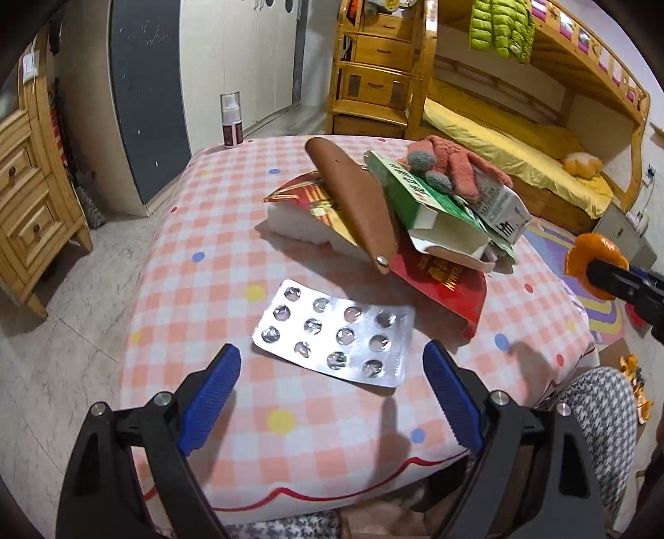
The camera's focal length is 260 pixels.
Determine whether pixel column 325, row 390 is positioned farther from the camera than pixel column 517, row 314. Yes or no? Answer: no
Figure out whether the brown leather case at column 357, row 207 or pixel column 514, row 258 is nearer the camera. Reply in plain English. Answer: Should be the brown leather case at column 357, row 207.
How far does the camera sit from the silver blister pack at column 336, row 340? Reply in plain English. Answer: Its depth is about 16 cm.
